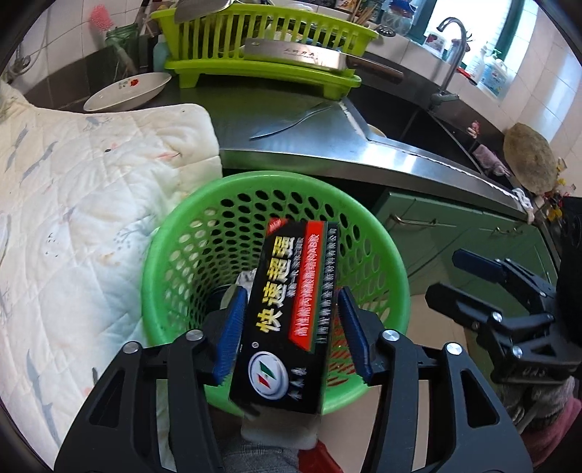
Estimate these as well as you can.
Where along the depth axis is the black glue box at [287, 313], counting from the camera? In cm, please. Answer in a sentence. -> The estimated depth of the black glue box at [287, 313] from the camera is 10.1 centimetres.
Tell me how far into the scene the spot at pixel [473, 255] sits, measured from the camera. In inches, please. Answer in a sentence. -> The distance between the lens and the spot at pixel [473, 255] is 6.0 inches.
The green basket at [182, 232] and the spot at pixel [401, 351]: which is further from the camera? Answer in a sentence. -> Depth comparison of the green basket at [182, 232] and the spot at pixel [401, 351]: the farther is the green basket at [182, 232].
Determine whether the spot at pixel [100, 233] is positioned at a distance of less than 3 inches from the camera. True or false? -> false
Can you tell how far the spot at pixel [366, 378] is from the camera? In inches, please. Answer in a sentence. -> The range from the camera to the spot at pixel [366, 378] is 2.5 inches.
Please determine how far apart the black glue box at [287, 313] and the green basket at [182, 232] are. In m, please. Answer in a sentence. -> In the real scene, the black glue box at [287, 313] and the green basket at [182, 232] are separated by 0.172 metres, point to point.
